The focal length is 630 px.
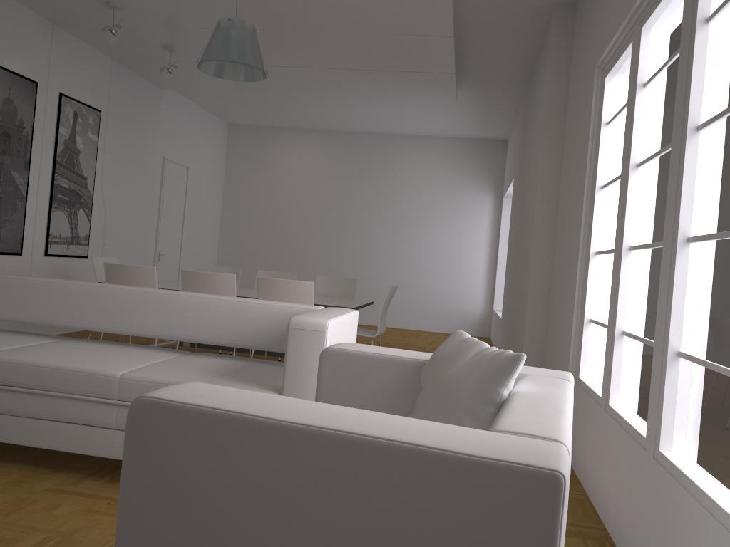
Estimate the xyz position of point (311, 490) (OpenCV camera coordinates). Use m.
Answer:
(-0.09, 0.38, 1.03)

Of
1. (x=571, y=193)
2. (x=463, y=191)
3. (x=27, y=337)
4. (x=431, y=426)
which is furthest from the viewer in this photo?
(x=463, y=191)

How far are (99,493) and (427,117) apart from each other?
27.0 feet

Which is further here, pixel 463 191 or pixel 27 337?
pixel 463 191

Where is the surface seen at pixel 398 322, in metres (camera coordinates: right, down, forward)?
(0.60, 1.12, 11.41)

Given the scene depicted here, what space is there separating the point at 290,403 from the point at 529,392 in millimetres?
616

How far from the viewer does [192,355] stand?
3.46m

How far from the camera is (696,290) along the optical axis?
218 cm

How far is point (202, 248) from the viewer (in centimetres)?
1129

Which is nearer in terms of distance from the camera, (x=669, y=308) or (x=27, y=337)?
(x=669, y=308)

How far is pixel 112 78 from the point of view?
7765 mm

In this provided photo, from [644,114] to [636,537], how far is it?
74.9 inches

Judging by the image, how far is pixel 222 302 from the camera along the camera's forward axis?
347 cm

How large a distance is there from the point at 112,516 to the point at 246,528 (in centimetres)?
179

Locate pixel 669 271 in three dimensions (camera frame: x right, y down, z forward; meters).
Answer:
(1.12, 0.04, 2.33)

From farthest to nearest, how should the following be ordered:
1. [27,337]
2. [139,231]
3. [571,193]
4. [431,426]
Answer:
[139,231] > [571,193] > [27,337] > [431,426]

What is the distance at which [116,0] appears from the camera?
5822 mm

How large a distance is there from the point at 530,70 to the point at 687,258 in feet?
18.1

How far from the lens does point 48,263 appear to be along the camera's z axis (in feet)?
22.6

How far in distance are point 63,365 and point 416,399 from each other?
6.13 ft

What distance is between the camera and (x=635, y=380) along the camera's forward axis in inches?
111

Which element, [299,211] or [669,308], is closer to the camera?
[669,308]

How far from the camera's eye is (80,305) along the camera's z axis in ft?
11.7
